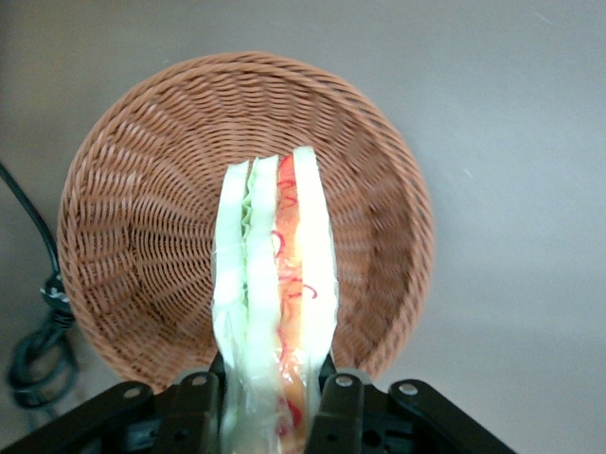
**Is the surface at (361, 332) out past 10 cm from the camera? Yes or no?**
Yes.

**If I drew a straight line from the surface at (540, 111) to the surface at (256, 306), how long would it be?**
Around 31.6 cm.

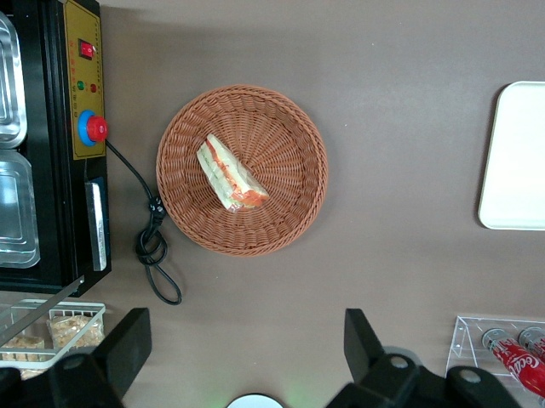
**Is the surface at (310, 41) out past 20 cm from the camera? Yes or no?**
Yes.

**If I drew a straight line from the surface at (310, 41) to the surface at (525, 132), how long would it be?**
Around 41.6 cm.

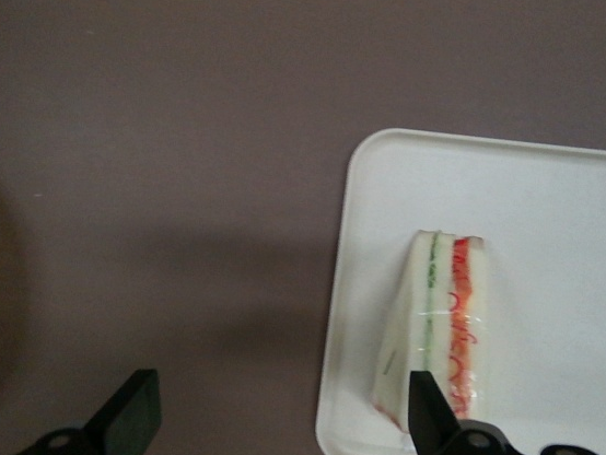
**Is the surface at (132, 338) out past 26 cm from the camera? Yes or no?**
Yes.

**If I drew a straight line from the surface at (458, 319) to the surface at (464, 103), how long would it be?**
Around 15.9 cm.

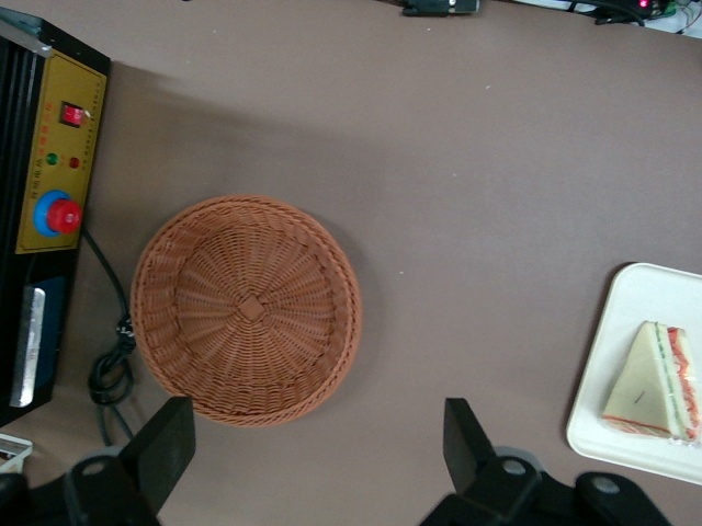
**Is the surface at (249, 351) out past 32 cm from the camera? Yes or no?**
Yes.

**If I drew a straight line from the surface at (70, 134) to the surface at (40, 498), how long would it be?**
Around 52.7 cm.

